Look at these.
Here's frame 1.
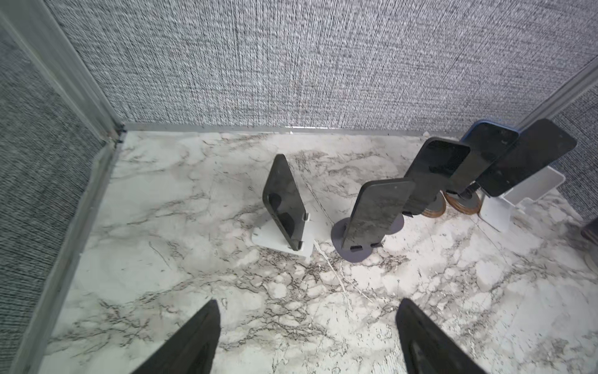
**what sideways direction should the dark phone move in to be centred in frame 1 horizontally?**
Left.

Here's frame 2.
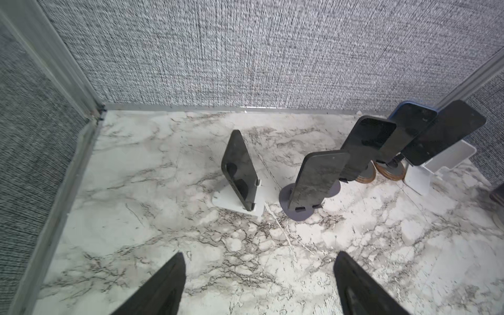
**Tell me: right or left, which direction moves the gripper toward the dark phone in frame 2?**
Right.

